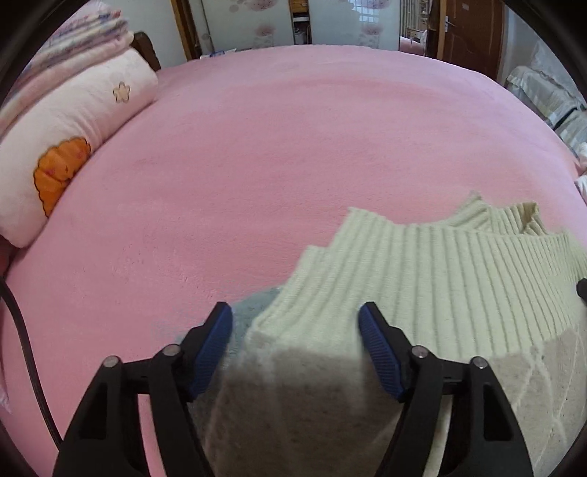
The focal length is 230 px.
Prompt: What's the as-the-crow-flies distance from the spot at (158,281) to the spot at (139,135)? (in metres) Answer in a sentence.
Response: As the crow flies, the spot at (158,281) to the spot at (139,135) is 0.357 metres.

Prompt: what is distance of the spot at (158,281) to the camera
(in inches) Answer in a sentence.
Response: The depth of the spot at (158,281) is 5.7 inches.

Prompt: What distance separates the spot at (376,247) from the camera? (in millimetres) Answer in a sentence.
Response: The estimated depth of the spot at (376,247) from the camera is 126 millimetres.

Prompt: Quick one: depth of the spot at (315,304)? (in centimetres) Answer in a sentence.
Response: From the lens, the spot at (315,304) is about 11.0 centimetres away.

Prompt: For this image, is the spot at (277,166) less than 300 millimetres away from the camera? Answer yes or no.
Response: Yes.

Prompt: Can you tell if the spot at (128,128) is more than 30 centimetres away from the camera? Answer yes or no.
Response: Yes.

